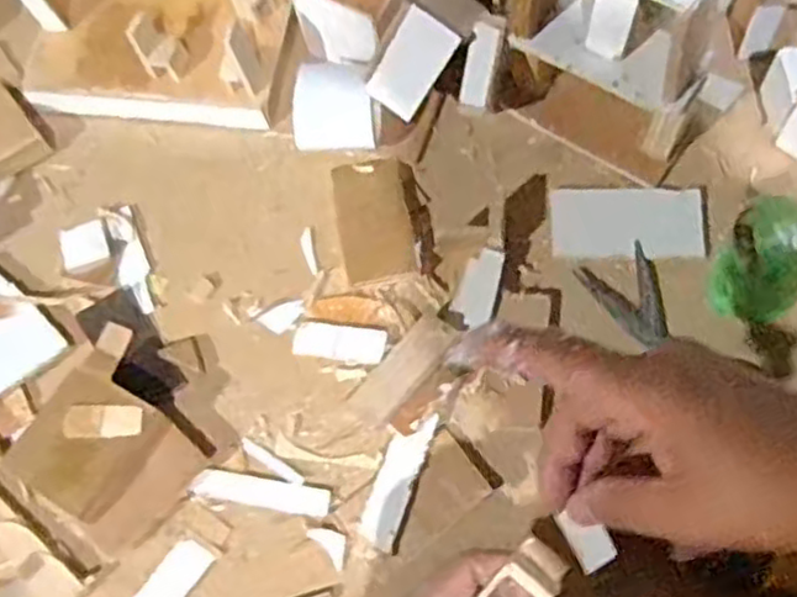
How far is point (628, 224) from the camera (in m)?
0.550
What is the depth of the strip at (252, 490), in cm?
49.4
